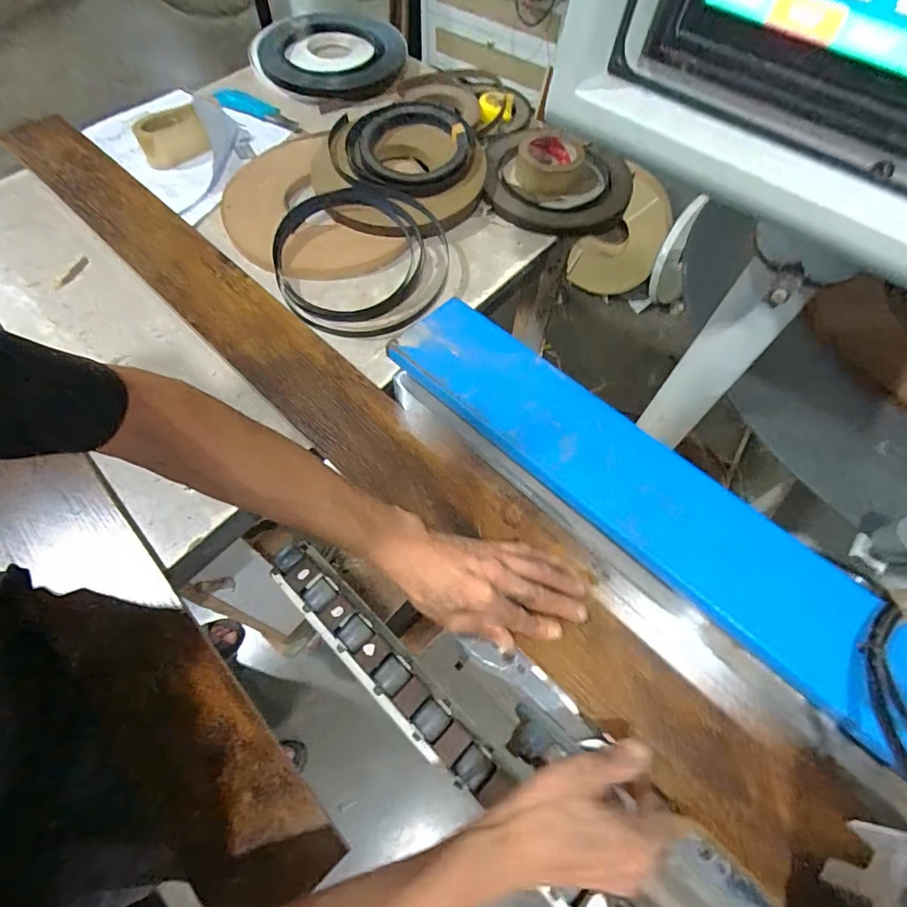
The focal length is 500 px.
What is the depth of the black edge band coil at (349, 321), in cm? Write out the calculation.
Edges: (271, 258), (450, 258)
Real size ≈ 24.2 cm
Size in the image = 450 - 271 = 179 px
Distance = focal length * real size / size in the image = 500 * 24.2 / 179 = 67.6 cm
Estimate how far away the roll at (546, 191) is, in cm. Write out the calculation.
Edges: (484, 182), (632, 182)
Real size ≈ 23.1 cm
Size in the image = 632 - 484 = 148 px
Distance = focal length * real size / size in the image = 500 * 23.1 / 148 = 78.0 cm
